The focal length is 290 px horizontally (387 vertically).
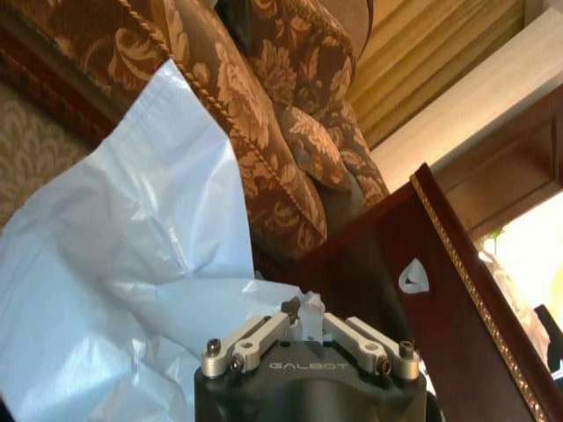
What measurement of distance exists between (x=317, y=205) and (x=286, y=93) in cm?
52.8

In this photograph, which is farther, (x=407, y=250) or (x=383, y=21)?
(x=383, y=21)

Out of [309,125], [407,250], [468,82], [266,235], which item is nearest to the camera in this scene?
[407,250]

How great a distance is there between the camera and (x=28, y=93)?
694 millimetres

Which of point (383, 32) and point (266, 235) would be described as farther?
point (383, 32)

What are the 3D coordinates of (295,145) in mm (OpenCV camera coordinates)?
(41, -222, 1250)

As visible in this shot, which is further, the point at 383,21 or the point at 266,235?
the point at 383,21

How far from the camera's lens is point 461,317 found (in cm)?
54.6

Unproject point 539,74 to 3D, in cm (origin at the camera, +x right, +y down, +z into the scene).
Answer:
(198.7, -81.6, 223.4)

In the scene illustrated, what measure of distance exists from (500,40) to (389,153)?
4.786ft

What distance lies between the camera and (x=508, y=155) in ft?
7.587

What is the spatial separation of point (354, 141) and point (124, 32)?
1.239 metres

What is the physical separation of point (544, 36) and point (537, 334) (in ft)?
8.987

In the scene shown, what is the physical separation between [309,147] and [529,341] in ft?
3.018

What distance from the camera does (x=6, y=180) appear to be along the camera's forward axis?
0.669 metres

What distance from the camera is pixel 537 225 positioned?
8.400 ft

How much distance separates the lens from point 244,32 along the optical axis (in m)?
1.174

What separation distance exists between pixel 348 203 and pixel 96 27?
3.526ft

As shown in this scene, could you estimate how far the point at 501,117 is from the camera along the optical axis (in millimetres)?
2280

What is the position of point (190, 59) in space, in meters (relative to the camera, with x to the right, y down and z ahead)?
(-0.236, -0.286, 0.707)

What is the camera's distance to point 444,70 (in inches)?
118.52

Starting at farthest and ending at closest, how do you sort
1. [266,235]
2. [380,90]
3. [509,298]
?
[380,90], [266,235], [509,298]

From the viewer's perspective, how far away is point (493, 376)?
0.489m
